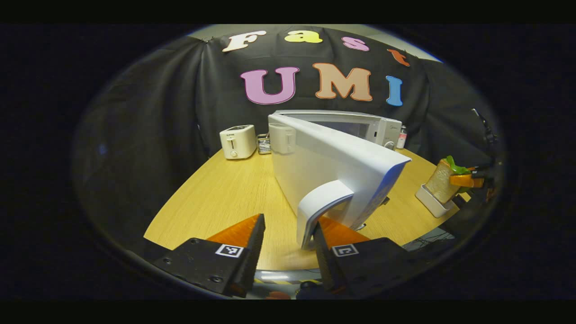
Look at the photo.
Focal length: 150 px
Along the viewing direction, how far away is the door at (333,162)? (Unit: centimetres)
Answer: 12.1 cm
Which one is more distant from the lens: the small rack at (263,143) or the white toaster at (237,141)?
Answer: The small rack
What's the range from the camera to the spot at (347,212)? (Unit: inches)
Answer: 4.3 in
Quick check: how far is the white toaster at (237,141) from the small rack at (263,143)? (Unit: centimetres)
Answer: 14.7 cm
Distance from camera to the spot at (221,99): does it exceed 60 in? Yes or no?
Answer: No
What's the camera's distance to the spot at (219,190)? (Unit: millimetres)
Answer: 395 mm
